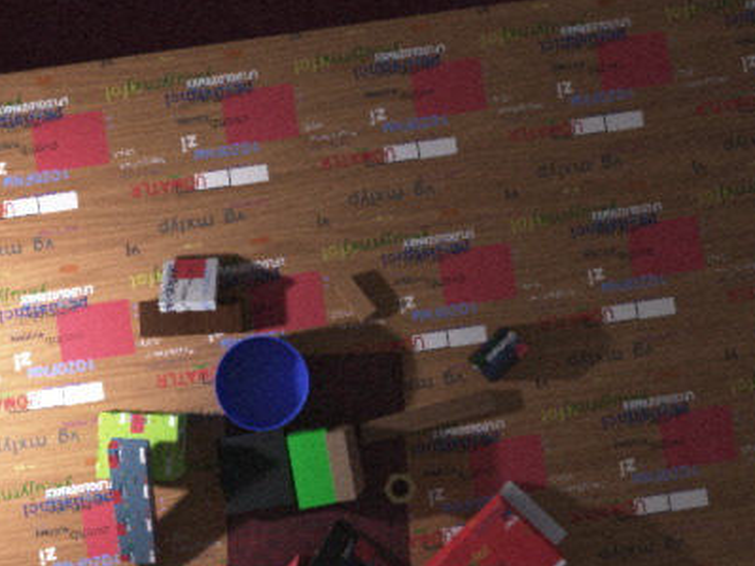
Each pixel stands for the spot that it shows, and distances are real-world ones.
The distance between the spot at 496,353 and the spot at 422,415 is 13.2 cm.
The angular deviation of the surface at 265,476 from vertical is 90°.
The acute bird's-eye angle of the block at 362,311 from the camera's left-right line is 51°.
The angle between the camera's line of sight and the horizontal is 84°.
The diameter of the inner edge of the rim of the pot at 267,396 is 12.0 cm.
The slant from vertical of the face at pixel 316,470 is 90°.
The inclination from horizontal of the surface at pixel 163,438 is 0°.
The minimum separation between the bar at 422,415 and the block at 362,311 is 13.4 cm.
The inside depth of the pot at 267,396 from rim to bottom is 5.8 cm.
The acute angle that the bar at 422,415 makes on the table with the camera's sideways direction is 14°.
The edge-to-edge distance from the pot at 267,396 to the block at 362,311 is 9.6 cm.
